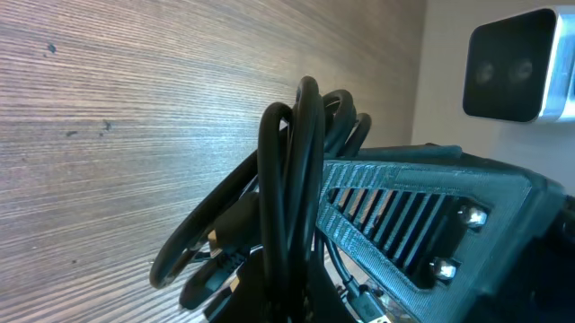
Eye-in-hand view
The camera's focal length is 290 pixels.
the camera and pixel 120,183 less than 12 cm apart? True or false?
False
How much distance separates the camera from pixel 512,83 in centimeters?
About 11.5 cm
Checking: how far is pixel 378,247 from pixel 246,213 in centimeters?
About 4.7 cm
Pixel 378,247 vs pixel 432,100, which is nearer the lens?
Pixel 378,247
